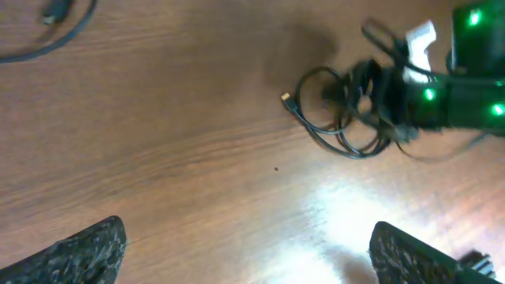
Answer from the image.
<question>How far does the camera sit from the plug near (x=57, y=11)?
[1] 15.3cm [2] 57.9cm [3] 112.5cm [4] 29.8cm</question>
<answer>4</answer>
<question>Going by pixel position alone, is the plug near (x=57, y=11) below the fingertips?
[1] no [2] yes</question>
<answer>1</answer>
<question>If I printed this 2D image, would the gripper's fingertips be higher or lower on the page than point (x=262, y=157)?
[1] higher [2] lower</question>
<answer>2</answer>
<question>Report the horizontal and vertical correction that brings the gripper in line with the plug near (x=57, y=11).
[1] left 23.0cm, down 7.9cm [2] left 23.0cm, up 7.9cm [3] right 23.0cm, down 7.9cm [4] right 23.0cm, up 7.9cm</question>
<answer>2</answer>
